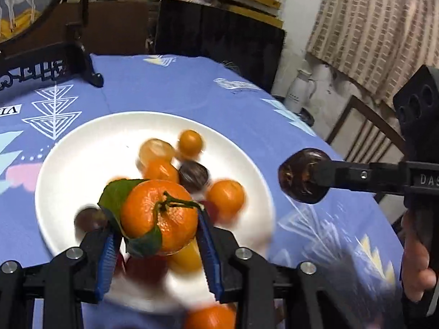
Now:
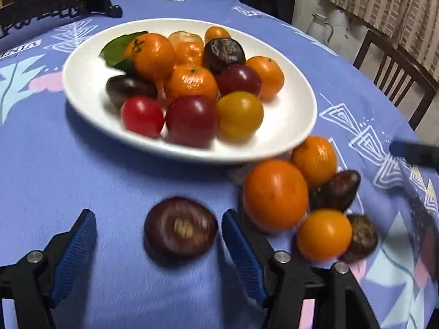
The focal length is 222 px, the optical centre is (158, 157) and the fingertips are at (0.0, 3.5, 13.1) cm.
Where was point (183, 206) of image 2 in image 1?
out of view
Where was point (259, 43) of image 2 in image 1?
[230, 146]
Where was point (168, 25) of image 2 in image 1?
[144, 120]
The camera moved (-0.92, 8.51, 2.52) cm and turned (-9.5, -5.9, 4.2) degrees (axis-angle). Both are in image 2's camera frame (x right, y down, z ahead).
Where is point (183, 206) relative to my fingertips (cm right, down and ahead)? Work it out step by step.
In image 1: out of view, so can't triangulate
Depth ≈ 12.1 cm
Right of the camera = (x − centre x) × depth / focal length = (183 − 158) × 12.1 / 222 = 1.4 cm
Down from the camera = (y − centre y) × depth / focal length = (206 − 157) × 12.1 / 222 = 2.7 cm
From the fingertips = (right, down, depth) − fingertips = (1.4, 2.7, 12.1) − (0.0, 3.5, 13.1) = (1.4, -0.8, -1.0) cm
If I closed now, would that point be between the fingertips? yes
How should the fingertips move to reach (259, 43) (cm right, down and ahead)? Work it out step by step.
In image 1: (230, 146)
Lens distortion: too large to triangulate
Depth ≈ 25.1 cm
Right of the camera ≈ 13.7 cm
Down from the camera ≈ -15.6 cm
From the fingertips = (right, down, depth) − fingertips = (13.7, -15.6, 25.1) − (0.0, 3.5, 13.1) = (13.7, -19.1, 12.0) cm
If I closed now, would that point be between the fingertips? no
